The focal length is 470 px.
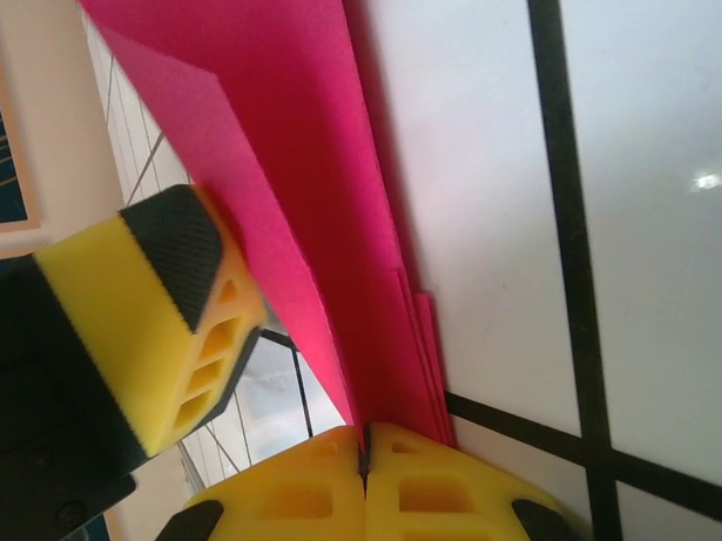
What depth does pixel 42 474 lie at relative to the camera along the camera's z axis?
104mm

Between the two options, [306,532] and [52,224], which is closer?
[306,532]

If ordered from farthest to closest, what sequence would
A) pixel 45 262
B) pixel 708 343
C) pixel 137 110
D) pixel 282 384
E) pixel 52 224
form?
pixel 52 224
pixel 137 110
pixel 282 384
pixel 45 262
pixel 708 343

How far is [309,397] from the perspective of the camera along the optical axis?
0.14 m

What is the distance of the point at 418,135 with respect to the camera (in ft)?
0.24

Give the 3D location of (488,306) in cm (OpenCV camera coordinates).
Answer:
(1.8, 0.5, 6.7)

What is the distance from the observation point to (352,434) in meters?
0.08

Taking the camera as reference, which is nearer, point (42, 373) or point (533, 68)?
point (533, 68)

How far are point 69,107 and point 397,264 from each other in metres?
0.66

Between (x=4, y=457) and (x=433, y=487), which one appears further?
(x=4, y=457)

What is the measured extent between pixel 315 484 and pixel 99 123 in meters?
0.66

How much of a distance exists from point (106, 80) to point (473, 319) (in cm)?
51.1

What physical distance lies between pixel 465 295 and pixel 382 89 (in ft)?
0.12

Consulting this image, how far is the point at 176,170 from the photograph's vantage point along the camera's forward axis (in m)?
0.24

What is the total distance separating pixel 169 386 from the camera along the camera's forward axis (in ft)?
0.31

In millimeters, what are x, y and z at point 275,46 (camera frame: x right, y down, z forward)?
(-13, -35, 73)

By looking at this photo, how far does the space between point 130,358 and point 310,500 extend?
0.05 m

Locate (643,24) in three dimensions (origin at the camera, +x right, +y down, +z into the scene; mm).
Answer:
(26, -22, 42)

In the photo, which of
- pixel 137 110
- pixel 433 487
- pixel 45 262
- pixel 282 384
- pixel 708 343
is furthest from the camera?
pixel 137 110

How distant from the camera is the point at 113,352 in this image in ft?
0.33

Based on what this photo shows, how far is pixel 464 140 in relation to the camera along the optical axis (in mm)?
64

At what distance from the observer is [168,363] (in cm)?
9.2
